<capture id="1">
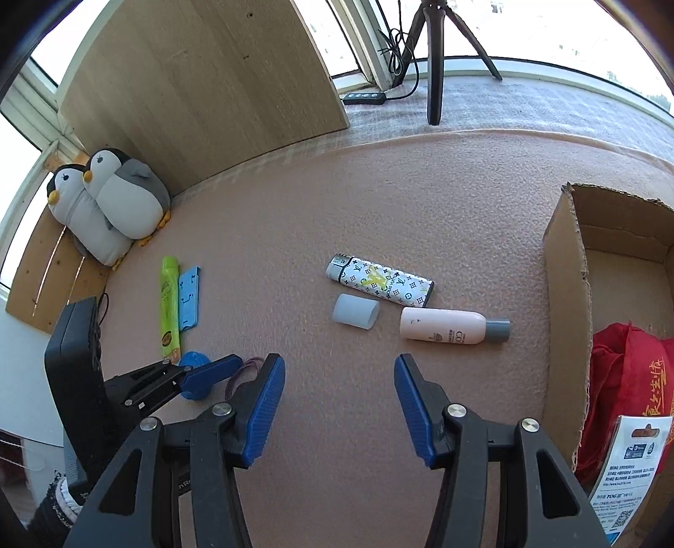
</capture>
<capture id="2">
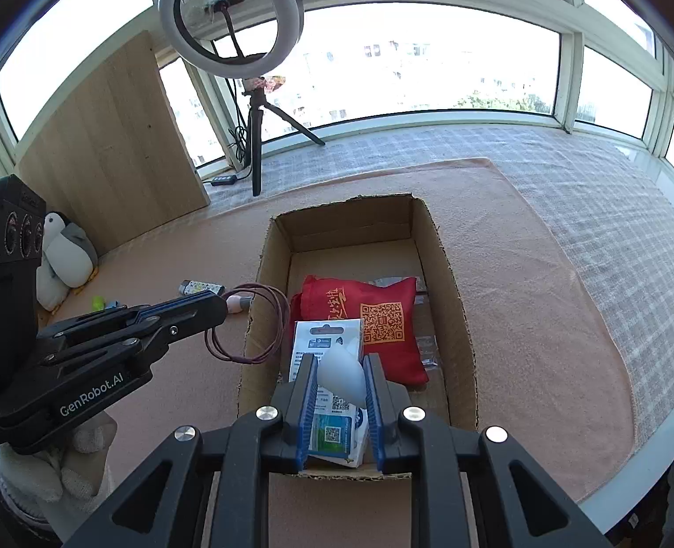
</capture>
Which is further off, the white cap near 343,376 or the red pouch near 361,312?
The red pouch.
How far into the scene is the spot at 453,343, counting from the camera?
Around 20.4 cm.
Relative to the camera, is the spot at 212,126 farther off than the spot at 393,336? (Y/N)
Y.
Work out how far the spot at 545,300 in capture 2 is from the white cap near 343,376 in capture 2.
Around 26.5 cm.
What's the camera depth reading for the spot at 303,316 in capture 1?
Around 21.1 cm.
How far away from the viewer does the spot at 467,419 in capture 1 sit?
Around 6.9 cm.
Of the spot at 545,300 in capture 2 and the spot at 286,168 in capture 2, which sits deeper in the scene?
The spot at 286,168 in capture 2.
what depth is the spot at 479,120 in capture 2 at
Around 52.5 cm.
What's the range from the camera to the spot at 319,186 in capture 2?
Around 44.2 cm.
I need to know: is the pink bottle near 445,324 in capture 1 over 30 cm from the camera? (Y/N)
N.
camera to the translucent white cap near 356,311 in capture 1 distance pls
Around 18.4 cm.
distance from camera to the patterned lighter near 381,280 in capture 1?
Around 18.6 cm.
